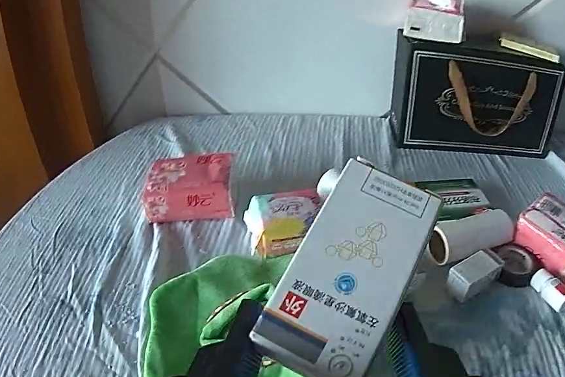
Input: Which way should I slide the picture under the crop box to centre the black gift bag at 480,103, left or right?
a: right
b: left
Output: b
Input: If the robot turns its camera a little to the left, does the black gift bag at 480,103 move toward the middle of the view?
a: no
b: yes
Output: a
